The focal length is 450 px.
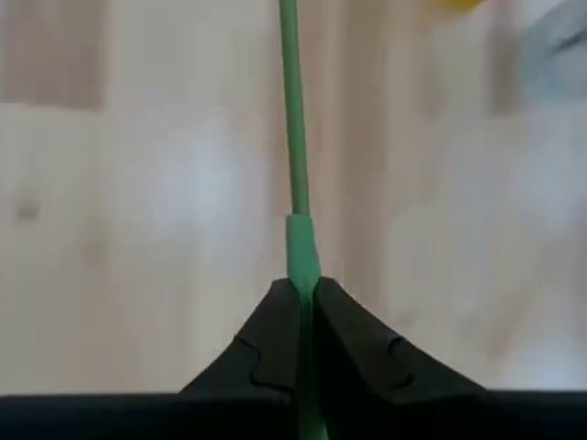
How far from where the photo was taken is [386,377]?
2.44 inches

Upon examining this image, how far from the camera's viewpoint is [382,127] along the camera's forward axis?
290mm

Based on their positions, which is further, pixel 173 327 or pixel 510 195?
pixel 510 195

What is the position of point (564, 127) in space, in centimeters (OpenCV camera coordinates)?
(22.2, -7.6, 38.1)

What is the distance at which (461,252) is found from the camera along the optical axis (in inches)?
12.83

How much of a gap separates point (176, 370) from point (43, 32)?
17.7cm

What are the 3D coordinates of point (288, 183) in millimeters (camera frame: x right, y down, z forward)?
(-4, -21, 258)

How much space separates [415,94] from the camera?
30.4 cm

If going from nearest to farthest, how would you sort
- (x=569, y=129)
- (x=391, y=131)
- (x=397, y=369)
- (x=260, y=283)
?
(x=397, y=369) < (x=260, y=283) < (x=391, y=131) < (x=569, y=129)

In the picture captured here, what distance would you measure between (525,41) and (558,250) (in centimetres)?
16.9

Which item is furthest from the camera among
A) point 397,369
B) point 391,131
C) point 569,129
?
point 569,129

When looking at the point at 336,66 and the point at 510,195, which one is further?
the point at 510,195

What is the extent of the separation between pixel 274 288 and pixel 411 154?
0.228 metres

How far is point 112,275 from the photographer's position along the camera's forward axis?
0.212 m

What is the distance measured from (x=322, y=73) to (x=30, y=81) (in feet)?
0.517

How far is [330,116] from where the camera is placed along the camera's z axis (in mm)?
271

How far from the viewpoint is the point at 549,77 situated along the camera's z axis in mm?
341

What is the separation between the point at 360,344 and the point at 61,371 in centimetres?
18.4

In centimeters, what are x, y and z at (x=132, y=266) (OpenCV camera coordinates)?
(-8.1, 2.3, 21.6)

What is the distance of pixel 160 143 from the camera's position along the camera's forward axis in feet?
0.729

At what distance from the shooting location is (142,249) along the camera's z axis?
218 millimetres

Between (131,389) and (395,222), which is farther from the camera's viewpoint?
(395,222)

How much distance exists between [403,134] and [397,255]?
0.080 metres
